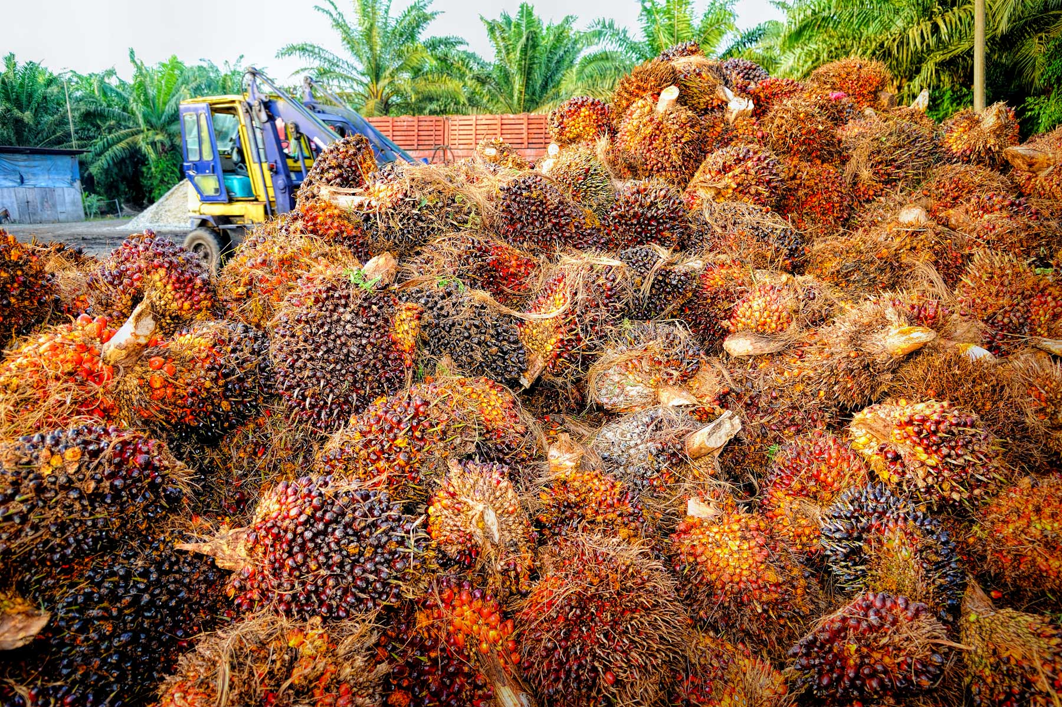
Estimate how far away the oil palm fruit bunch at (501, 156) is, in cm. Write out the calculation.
Endpoints: (475, 153), (534, 164)
Physical size ~ 41.2 cm
Size in the image = sqrt((534 - 475)**2 + (164 - 153)**2) = 60 px
Focal length ~ 560 px
Depth = focal length * physical size / size in the image = 560 * 41.2 / 60 = 384.5 cm
